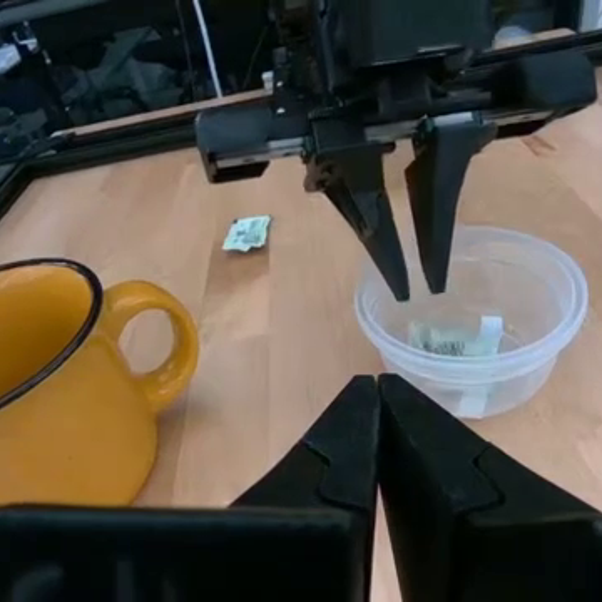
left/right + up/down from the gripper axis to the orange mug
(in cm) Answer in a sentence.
You point straight at the orange mug after moving 11.8 cm to the left and 4.0 cm down.

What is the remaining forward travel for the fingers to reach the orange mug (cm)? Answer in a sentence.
Depth-wise, along the approach, the orange mug lies in front of the fingers by 6.8 cm.

